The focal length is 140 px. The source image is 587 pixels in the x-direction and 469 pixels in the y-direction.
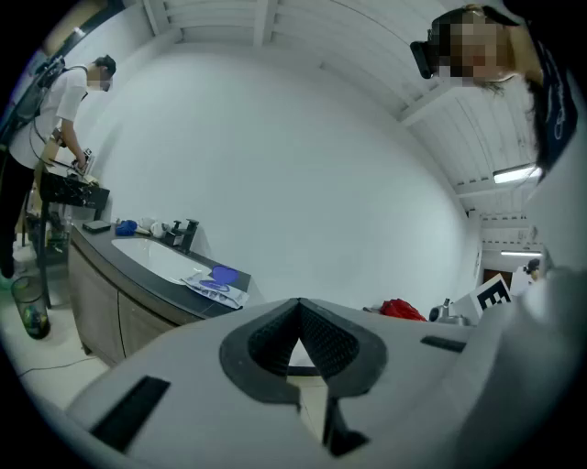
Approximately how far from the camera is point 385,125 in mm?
1007

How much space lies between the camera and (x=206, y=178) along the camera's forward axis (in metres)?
0.702

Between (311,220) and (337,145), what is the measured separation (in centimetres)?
60.3

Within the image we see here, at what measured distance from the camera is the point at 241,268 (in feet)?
2.498

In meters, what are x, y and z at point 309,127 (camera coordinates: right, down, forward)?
(0.106, -0.749, 0.834)

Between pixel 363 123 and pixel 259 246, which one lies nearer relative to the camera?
pixel 259 246

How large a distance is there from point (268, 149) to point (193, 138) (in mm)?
502

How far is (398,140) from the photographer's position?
1045 millimetres

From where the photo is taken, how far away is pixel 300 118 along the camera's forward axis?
0.818 m

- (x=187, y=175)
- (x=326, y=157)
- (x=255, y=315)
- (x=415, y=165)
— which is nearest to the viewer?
(x=255, y=315)

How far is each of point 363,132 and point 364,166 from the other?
34.0 cm

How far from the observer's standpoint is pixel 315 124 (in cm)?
84.3

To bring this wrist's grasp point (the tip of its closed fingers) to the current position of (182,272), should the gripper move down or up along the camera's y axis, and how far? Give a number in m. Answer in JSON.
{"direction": "down", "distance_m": 0.140}

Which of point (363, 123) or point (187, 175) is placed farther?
point (363, 123)

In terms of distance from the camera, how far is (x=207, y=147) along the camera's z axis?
694mm

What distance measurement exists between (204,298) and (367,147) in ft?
4.544

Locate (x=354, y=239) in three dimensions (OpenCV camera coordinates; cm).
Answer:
(41.6, 4.1, 91.4)

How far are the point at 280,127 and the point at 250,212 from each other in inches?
24.08

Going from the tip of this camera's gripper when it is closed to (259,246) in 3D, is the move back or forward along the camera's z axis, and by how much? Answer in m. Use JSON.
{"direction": "forward", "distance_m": 0.671}

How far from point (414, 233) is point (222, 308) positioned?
1547mm

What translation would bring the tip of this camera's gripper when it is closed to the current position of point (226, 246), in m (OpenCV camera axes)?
(-0.399, 0.023, 0.631)

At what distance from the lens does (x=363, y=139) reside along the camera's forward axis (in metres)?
0.936

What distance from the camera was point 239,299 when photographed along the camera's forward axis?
1.340ft

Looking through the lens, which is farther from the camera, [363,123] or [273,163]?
[363,123]

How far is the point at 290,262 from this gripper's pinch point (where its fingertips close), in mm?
723

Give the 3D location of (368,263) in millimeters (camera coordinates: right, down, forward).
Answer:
(547, 222, 945)

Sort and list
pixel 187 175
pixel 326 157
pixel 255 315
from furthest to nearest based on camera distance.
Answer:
pixel 326 157, pixel 187 175, pixel 255 315
